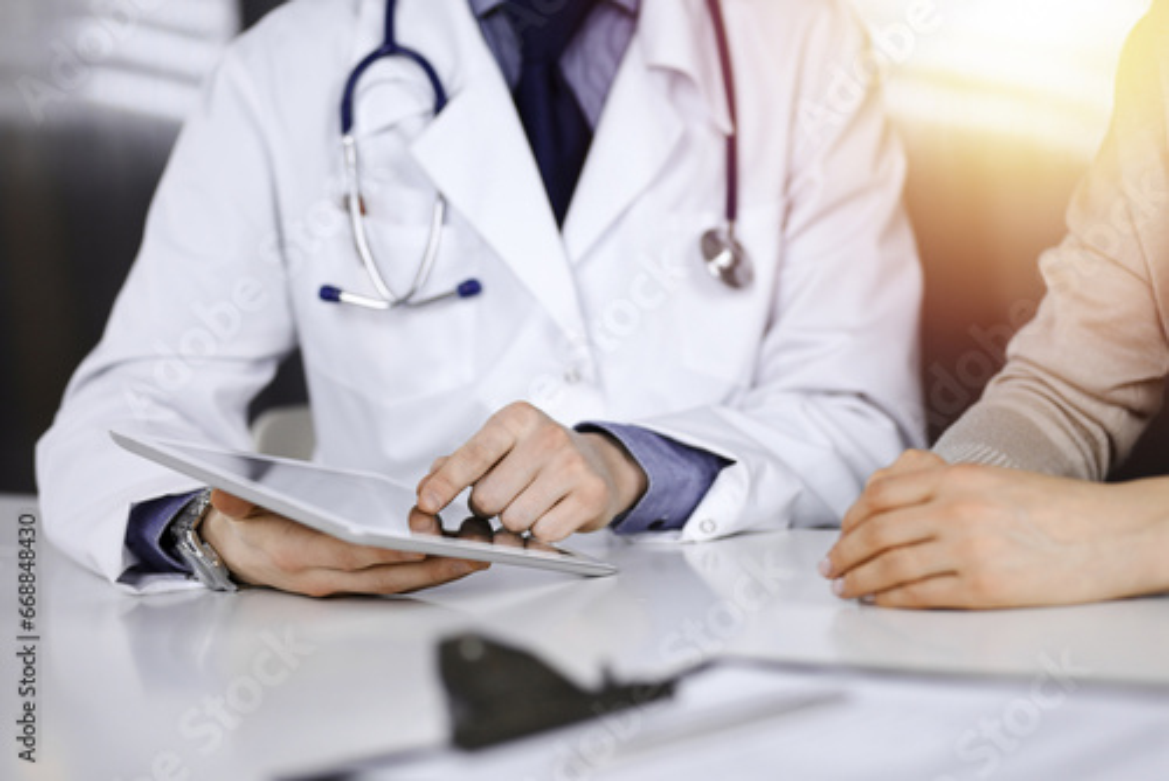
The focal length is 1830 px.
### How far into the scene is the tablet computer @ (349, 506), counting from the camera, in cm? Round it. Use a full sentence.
The distance between the lens and the tablet computer @ (349, 506) is 85 cm.

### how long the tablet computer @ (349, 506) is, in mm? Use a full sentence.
Based on the photo, the length of the tablet computer @ (349, 506) is estimated at 240 mm.

